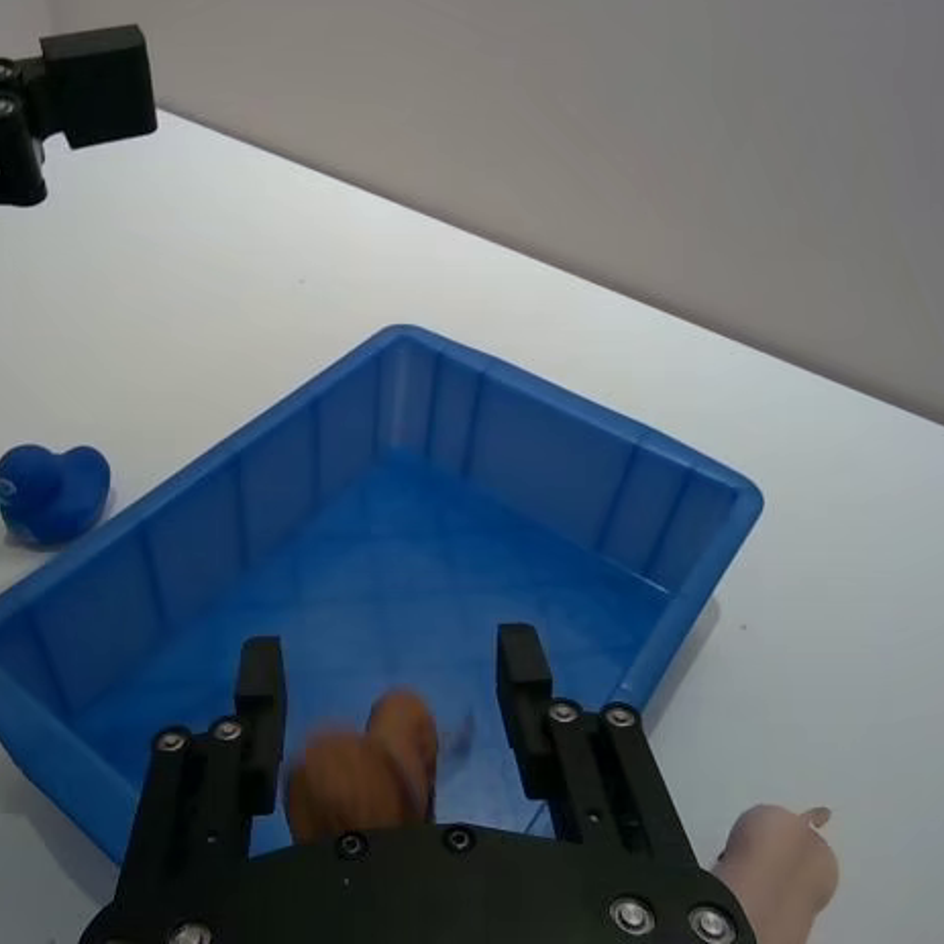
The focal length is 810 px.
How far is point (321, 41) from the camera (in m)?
0.61
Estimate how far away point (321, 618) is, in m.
0.34
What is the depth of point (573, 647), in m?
0.33
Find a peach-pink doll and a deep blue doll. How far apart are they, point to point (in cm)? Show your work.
Peach-pink doll: at (771, 863), depth ≈ 22.9 cm
Deep blue doll: at (45, 492), depth ≈ 34.4 cm
Offset in the image plane ≈ 27.4 cm
Depth offset = 34.4 − 22.9 = 11.5 cm
Straight-line distance = √(offset in the image plane² + depth offset²) = √(27.4² + 11.5²) = 29.7 cm
